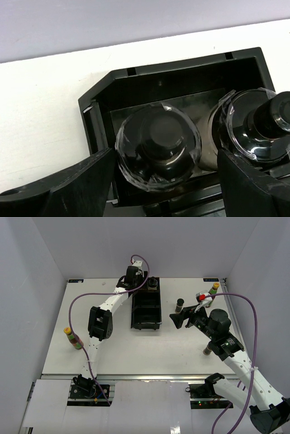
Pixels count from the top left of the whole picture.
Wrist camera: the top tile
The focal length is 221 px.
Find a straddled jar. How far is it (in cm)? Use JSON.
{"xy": [158, 141], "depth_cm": 13.0}
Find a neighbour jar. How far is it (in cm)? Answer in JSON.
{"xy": [266, 125], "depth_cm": 12.9}
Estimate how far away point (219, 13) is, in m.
0.27
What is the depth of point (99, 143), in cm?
20.6
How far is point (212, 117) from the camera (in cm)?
16.9
